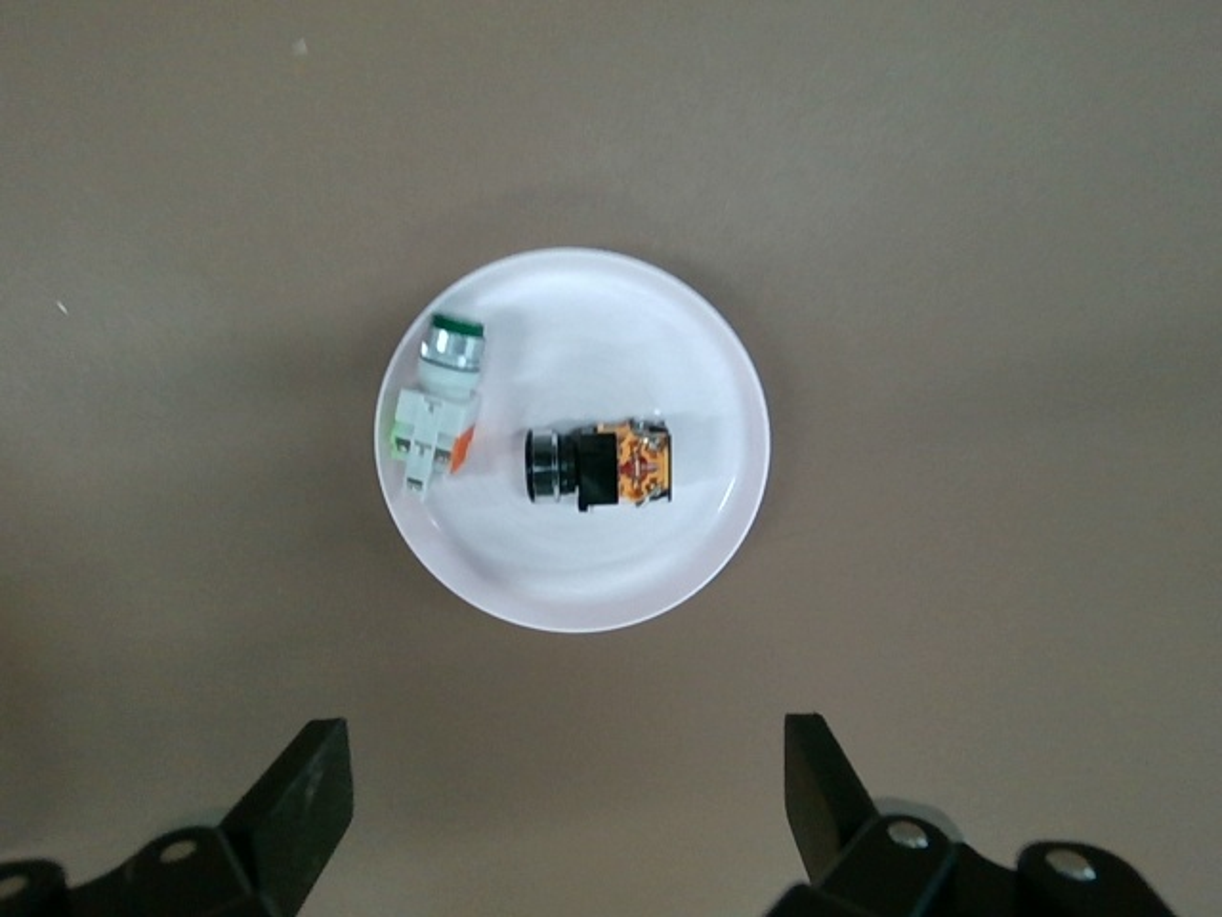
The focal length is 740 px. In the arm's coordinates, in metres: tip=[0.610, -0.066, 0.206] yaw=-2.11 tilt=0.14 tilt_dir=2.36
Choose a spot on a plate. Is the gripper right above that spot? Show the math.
Plate: at (596, 335)
Where the gripper would land: (600, 492)
Offset right in the picture ≈ -0.001 m
Offset up in the picture ≈ 0.068 m
Picture right, in the arm's axes = (cos(yaw), sin(yaw)) = (cos(-2.11), sin(-2.11)) = (-0.513, -0.858)
Picture up, in the arm's axes = (-sin(yaw), cos(yaw)) = (0.858, -0.513)
Move = offset right · picture right + offset up · picture up = -0.001 · (-0.513, -0.858) + 0.068 · (0.858, -0.513) = (0.059, -0.034) m
Goal = tip + move = (0.610, -0.066) + (0.059, -0.034) = (0.669, -0.100) m
Distance to move = √(0.059² + (-0.034)²) = 0.068 m
Lined up (within 0.02 m)? 0.068 ≥ 0.02, so no
